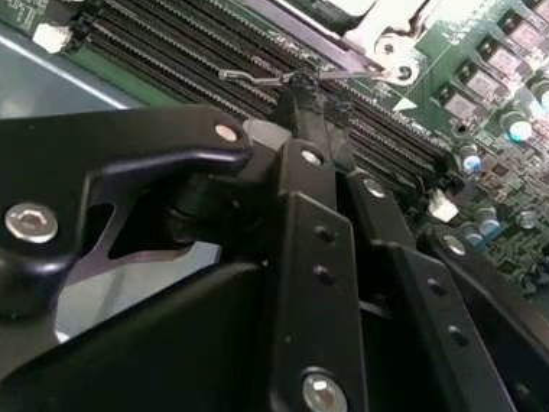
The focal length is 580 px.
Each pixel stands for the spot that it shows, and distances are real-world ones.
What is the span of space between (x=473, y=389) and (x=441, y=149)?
14.8cm

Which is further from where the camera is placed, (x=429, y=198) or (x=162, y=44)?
(x=429, y=198)

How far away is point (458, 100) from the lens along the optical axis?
0.194 meters

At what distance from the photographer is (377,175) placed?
0.220 metres

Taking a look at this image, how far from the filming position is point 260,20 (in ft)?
0.611

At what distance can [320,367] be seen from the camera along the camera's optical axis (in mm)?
68

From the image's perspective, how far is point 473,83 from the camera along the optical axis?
190 millimetres

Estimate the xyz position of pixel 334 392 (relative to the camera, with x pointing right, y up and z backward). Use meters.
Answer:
(0.007, -0.021, -0.066)

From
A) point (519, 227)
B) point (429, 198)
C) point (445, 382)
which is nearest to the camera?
point (445, 382)

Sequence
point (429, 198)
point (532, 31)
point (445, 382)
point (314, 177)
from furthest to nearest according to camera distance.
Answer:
point (429, 198) > point (532, 31) > point (314, 177) > point (445, 382)

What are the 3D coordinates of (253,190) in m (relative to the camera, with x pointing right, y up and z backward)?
(-0.004, 0.003, -0.111)

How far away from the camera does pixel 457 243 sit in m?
0.122

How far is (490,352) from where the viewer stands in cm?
10.2

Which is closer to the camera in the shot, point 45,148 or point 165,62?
point 45,148

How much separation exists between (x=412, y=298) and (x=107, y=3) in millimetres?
144

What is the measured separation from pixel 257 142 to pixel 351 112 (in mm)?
86

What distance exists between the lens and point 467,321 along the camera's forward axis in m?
0.090

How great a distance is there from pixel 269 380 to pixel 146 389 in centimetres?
1.3

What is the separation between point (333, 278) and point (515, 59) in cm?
13.5

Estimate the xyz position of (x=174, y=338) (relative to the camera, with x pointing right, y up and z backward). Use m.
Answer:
(-0.012, -0.016, -0.071)

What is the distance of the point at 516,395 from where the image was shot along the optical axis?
99mm

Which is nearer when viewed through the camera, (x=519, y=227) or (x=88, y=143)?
(x=88, y=143)

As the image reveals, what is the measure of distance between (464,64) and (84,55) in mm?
131
